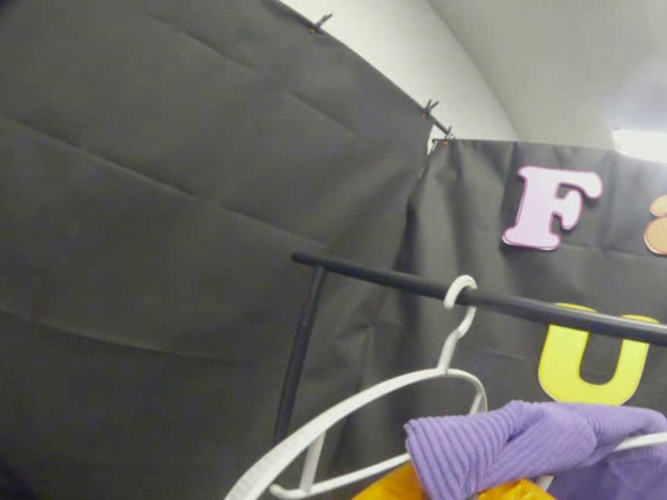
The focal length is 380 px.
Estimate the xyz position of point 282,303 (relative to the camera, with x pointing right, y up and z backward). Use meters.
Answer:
(-0.141, -0.160, -0.981)

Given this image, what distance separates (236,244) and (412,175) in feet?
2.476

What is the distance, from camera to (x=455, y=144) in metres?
1.338

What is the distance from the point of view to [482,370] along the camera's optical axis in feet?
2.991

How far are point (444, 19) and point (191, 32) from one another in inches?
80.20

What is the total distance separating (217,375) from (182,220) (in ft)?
1.368

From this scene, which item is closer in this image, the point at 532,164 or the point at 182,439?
the point at 182,439

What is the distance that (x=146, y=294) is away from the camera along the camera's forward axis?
2.418 feet

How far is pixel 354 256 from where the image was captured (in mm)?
1139

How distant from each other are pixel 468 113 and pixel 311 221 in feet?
5.948

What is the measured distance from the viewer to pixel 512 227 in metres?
1.065

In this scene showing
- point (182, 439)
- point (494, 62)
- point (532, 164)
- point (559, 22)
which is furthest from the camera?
point (494, 62)

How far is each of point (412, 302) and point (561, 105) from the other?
2.630 metres

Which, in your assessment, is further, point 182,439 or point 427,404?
point 427,404

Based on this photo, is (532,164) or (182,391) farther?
(532,164)

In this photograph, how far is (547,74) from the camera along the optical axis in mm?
2142

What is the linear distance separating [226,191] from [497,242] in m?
0.820

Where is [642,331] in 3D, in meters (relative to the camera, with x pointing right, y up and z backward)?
(0.218, -0.068, -0.189)

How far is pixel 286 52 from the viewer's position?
958 mm

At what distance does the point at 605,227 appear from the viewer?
0.880 m

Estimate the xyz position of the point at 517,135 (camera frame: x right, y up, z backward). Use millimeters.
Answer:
(1752, 1335, -3151)

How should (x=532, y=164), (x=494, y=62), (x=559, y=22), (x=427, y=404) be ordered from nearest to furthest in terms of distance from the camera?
(x=427, y=404)
(x=532, y=164)
(x=559, y=22)
(x=494, y=62)

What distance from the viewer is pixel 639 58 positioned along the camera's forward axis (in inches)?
57.57
